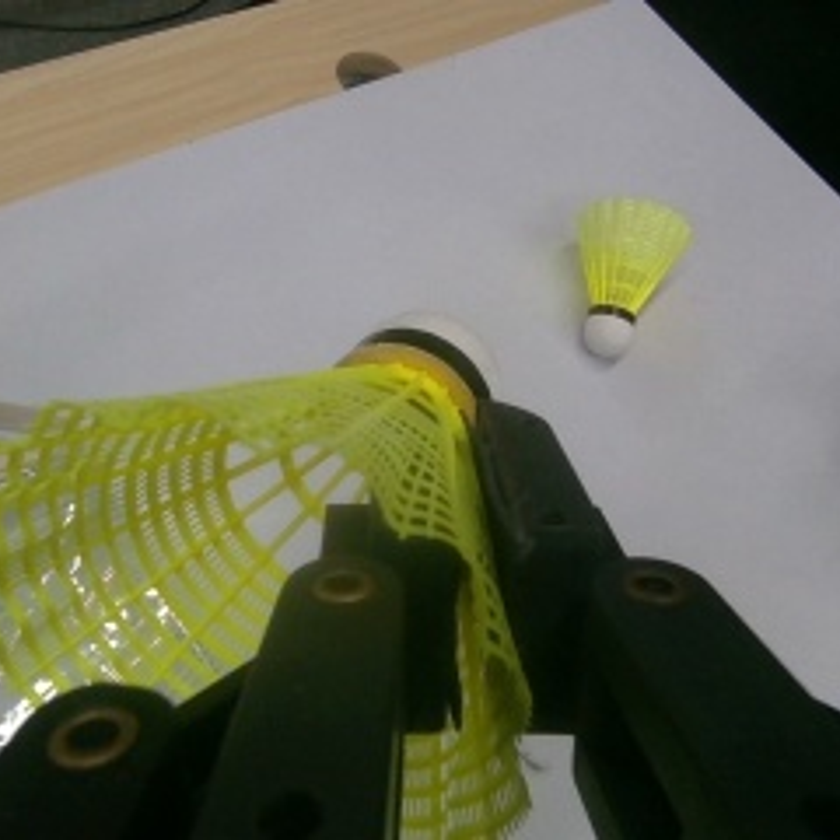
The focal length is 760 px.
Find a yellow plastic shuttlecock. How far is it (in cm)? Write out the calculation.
Pixel: (631, 229)
Opposite edges: (633, 201), (633, 337)
Size in the image = 337 − 201 = 136 px
Actual size ≈ 7.3 cm
Distance from the camera = focal length × actual size / size in the image = 760 × 7.3 / 136 = 40.8 cm
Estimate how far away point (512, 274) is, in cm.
43.6
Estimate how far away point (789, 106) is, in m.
0.644
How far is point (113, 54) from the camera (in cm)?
45.9
